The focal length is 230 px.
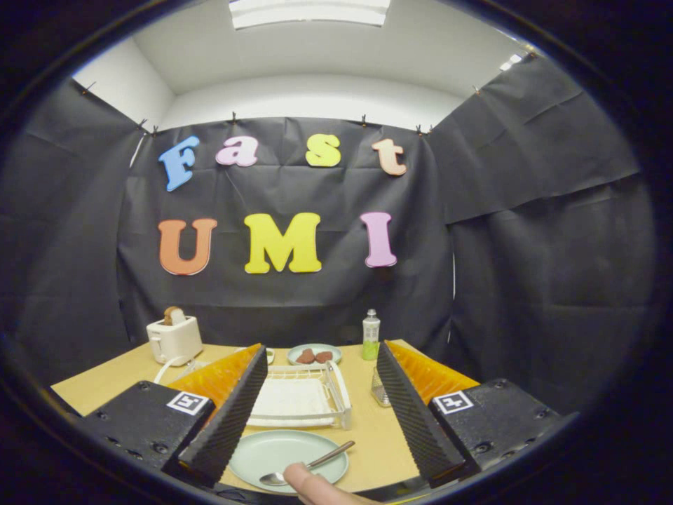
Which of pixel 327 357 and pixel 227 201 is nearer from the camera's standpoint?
pixel 327 357

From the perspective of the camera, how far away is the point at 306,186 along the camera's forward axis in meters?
1.023

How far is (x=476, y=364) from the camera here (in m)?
0.794

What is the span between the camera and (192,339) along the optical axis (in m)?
0.639

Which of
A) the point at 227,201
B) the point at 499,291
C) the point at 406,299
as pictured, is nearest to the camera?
the point at 499,291

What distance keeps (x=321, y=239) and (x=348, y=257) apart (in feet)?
0.504

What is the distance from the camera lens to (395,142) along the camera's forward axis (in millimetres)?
1143

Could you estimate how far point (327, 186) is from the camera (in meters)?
1.047

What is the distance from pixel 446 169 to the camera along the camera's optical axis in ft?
3.466

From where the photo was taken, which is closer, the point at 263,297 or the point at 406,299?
the point at 263,297

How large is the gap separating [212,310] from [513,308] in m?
1.284

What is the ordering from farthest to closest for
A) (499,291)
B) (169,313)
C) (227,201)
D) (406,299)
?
(406,299) > (227,201) > (499,291) > (169,313)

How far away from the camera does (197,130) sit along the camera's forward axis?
3.060 feet

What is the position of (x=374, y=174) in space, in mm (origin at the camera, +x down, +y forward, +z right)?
(-458, 1094, 200)

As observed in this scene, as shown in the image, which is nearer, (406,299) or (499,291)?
(499,291)

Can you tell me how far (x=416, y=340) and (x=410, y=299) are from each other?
0.259 meters

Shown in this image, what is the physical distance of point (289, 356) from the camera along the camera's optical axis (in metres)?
0.732

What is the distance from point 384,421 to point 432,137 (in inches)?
60.55

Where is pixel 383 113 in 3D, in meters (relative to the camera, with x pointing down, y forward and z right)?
(-1.035, 1.169, 0.320)

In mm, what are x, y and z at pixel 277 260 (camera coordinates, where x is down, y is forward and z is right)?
(40, 970, -259)

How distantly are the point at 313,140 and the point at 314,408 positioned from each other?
4.179 ft

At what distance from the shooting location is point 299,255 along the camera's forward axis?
3.255 ft

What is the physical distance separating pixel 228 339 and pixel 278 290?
360 mm
